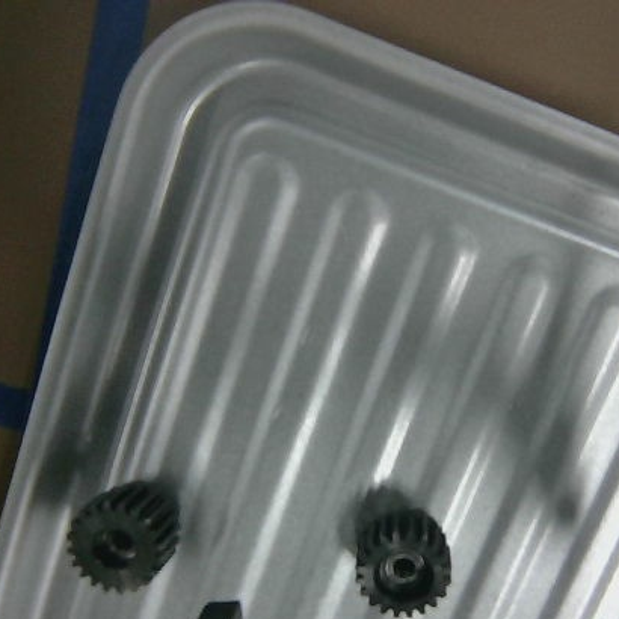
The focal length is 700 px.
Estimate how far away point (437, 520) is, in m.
0.170
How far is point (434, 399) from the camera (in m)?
0.162
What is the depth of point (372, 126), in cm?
14.7
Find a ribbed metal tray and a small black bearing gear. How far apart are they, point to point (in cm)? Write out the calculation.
Ribbed metal tray: pixel (363, 271), depth ≈ 15.5 cm
Small black bearing gear: pixel (124, 535), depth ≈ 15.4 cm
Offset in the image plane ≈ 7.8 cm
Depth offset = 15.5 - 15.4 = 0.1 cm
Straight-line distance = √(offset in the image plane² + depth offset²) = √(7.8² + 0.1²) = 7.8 cm
